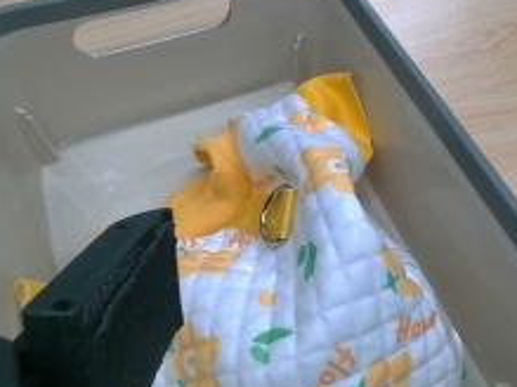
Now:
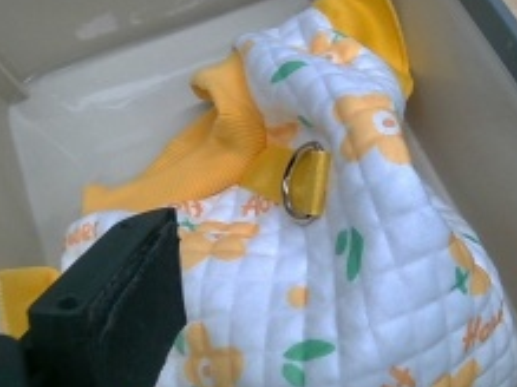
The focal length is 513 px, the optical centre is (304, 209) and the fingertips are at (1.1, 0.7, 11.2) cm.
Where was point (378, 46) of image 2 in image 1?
[345, 122]
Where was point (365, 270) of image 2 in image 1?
[317, 271]
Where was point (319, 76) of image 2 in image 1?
[292, 136]
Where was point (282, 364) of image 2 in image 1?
[251, 346]
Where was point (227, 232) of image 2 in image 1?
[215, 256]
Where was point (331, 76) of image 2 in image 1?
[301, 136]
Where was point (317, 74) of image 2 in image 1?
[290, 134]
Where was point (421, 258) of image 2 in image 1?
[359, 261]
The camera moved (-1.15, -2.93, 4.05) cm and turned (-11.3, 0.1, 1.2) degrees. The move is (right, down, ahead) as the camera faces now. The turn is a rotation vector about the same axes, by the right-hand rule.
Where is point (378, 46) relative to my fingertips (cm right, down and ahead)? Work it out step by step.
In image 1: (345, 122)
Lens distortion: small
With the camera's turn undone = (345, 122) rotated by (11.3, -0.1, -1.2) degrees = (343, 12)
Shift in x = 343 - 378 = -35 px
Pixels from centre = 343 - 304 = 39 px
Depth = (focal length · move right - pixels from centre · move ahead) / shift = (513 · (-1.15) - 39 · 4.05) / (-35) = (-589.95 - 157.95) / (-35) = -747.9 / (-35) = 21.4 cm
Right of the camera = (x - centre x) · depth / focal length = (378 - 304) · 21.4 / 513 = 3.1 cm
Down from the camera = (y - centre y) · depth / focal length = (46 - 209) · 21.4 / 513 = -6.8 cm
Offset = (right, down, depth) - fingertips = (3.1, -6.8, 21.4) - (1.1, 0.7, 11.2) = (2.0, -7.5, 10.2) cm
Between the fingers? no
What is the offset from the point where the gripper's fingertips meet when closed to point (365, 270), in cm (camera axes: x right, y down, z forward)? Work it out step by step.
In image 1: (317, 271)
Lens distortion: small
With the camera's turn undone = (317, 271) rotated by (11.3, -0.1, -1.2) degrees = (316, 169)
Shift in y = 169 - 270 = -101 px
Pixels from centre = 169 - 209 = -40 px
Depth = (focal length · move down - pixels from centre · move ahead) / shift = (513 · (-2.93) - (-40) · 4.05) / (-101) = (-1503.09 - (-162)) / (-101) = -1341.09 / (-101) = 13.3 cm
Right of the camera = (x - centre x) · depth / focal length = (365 - 304) · 13.3 / 513 = 1.6 cm
Down from the camera = (y - centre y) · depth / focal length = (270 - 209) · 13.3 / 513 = 1.6 cm
Offset = (right, down, depth) - fingertips = (1.6, 1.6, 13.3) - (1.1, 0.7, 11.2) = (0.5, 0.9, 2.1) cm
Between the fingers? no
